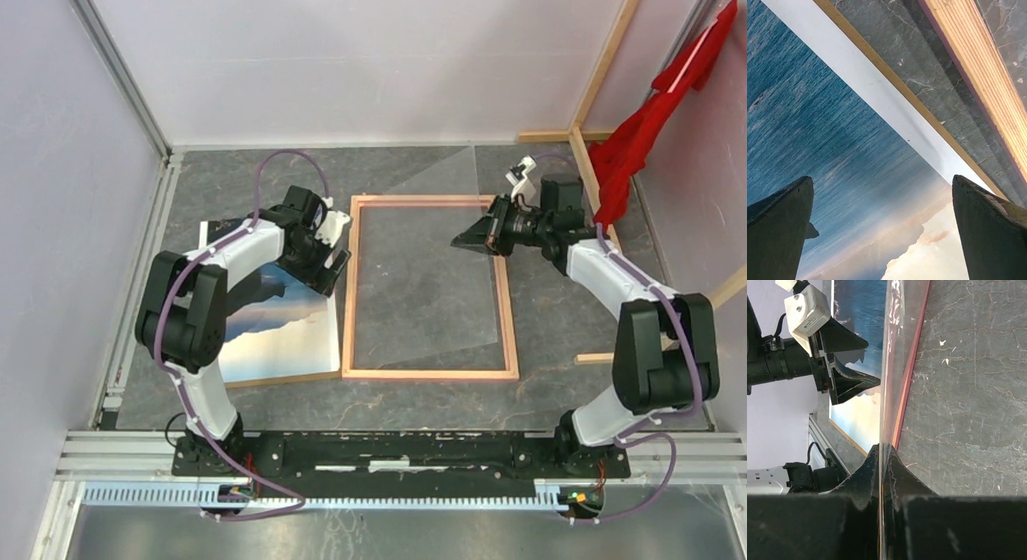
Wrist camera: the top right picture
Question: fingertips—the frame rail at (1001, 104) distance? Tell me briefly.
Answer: The frame rail at (1001, 104) sits 3.0 inches from the gripper's fingertips.

